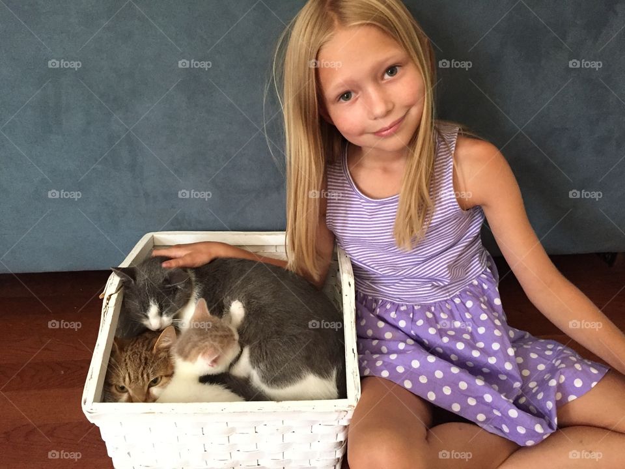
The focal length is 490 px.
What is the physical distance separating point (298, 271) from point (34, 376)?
0.70 meters

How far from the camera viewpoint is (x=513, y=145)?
3.75 feet

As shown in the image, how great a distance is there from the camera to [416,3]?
0.98 m

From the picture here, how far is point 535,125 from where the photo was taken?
44.3 inches

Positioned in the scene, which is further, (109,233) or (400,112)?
(109,233)

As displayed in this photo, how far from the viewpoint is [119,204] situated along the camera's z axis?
1.18 meters

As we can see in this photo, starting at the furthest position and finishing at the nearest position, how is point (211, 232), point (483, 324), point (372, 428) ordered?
point (211, 232) → point (483, 324) → point (372, 428)

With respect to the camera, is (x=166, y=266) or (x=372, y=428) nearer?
(x=372, y=428)

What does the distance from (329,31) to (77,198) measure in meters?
0.73

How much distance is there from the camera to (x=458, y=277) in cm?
104

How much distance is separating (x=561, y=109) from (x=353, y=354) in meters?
0.74

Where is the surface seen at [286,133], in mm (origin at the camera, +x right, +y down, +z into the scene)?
(-51, -199, 962)

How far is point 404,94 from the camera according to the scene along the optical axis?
2.78 ft

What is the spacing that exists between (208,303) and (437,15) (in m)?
0.77

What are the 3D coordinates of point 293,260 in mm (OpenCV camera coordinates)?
(-42, 56, 1059)

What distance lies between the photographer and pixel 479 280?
1057 mm

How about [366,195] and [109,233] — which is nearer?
[366,195]

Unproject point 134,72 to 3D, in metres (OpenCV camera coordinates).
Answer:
(-0.38, -0.34, 1.03)

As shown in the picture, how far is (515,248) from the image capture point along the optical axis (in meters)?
0.96

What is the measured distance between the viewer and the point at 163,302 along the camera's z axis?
1003 mm

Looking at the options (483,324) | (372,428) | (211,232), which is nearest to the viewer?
(372,428)

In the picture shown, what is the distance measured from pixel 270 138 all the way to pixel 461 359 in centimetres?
62

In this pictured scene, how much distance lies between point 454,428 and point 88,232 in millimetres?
950
